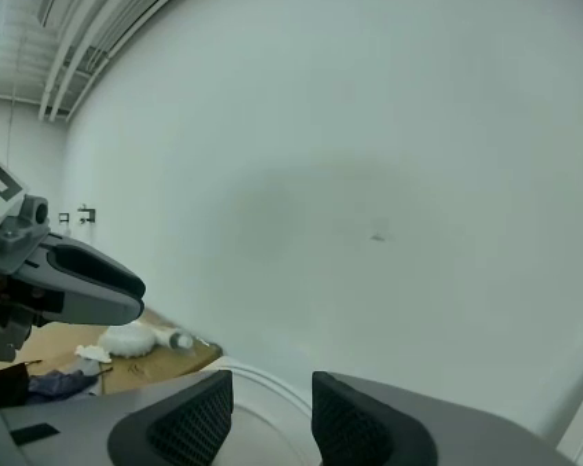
distance from camera to the point at (164,134) in centimetres? Answer in JSON.
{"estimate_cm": 74.7}
What's the straight distance from the point at (363,261) over to the point at (255,435) in centimetres? Answer in JSON.
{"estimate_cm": 38.7}
Give me the range from the camera to the point at (212,358). Report lengths in centimetres. Answer in JSON.
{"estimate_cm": 51.6}
Next, the distance between the point at (453,182) and the point at (164,134). Report lengths in centimetres. Answer in JSON.
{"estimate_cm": 95.4}
Estimate depth: the point at (307,160). Report lengths in centimetres. Answer in JSON.
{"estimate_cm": 48.9}
How far back from the lens is the point at (145,202) in centimetres? Answer in JSON.
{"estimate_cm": 77.8}
The point at (212,358) is how far from the point at (145,202) in centimetres? Answer in JSON.
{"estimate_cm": 69.7}
